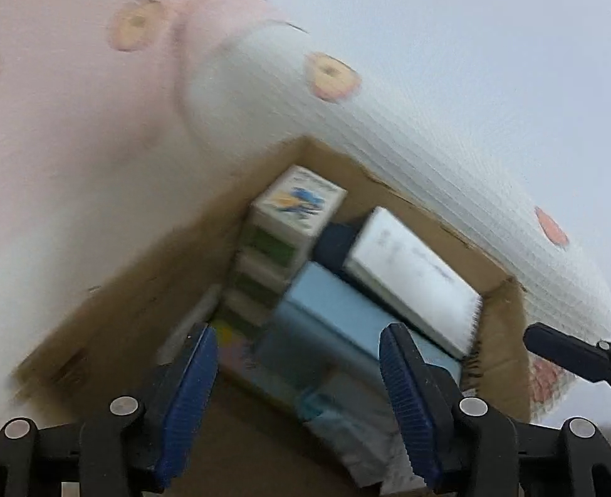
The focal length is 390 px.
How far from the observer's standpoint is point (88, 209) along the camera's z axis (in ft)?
1.213

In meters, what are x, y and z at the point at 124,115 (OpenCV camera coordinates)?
(-0.216, -0.156, 0.402)

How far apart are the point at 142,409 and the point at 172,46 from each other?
407 mm

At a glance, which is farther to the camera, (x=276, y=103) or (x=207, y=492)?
(x=276, y=103)

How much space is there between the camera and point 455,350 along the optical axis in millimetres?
262

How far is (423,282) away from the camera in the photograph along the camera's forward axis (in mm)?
274

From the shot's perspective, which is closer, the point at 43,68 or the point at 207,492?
the point at 207,492

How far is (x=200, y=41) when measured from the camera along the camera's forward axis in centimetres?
35.3

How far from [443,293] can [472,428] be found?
0.220 meters

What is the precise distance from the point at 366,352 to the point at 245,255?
0.108 meters

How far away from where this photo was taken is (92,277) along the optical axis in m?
0.326

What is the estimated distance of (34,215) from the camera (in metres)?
0.327

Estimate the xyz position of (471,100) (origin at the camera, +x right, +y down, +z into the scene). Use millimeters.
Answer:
(179, -159, 366)

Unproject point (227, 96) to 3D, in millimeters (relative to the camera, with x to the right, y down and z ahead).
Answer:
(-80, -154, 366)

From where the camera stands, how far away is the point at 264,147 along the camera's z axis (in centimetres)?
36.9

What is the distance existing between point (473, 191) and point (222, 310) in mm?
234

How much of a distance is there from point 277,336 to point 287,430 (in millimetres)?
101

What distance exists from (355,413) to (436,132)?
0.808ft

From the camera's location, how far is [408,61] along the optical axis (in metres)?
0.380

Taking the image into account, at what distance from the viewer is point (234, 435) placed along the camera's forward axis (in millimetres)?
281
